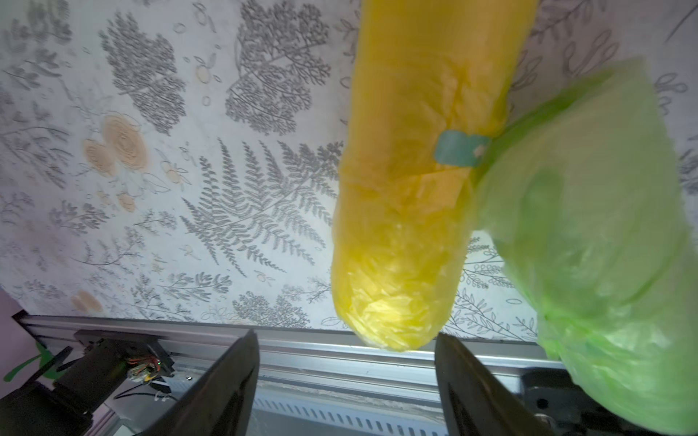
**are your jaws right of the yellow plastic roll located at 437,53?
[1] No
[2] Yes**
1

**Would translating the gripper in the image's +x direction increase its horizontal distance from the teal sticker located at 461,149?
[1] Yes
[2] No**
2

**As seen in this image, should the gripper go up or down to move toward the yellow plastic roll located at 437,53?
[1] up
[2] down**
1

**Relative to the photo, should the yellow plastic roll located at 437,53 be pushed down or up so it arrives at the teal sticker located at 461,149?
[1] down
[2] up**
1

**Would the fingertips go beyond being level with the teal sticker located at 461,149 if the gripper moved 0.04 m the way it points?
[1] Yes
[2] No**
1

